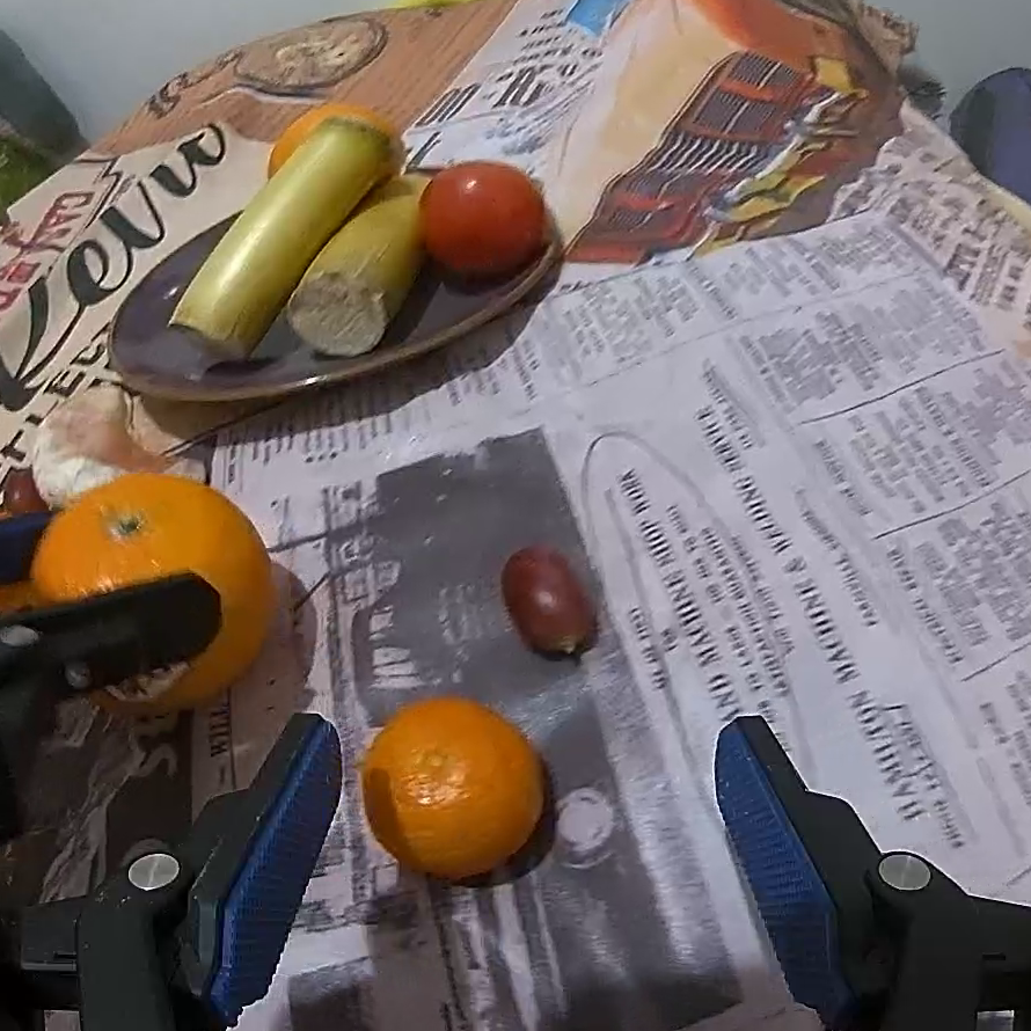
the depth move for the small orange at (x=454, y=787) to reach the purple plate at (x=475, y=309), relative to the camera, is farther
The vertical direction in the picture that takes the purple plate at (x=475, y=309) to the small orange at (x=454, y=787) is down.
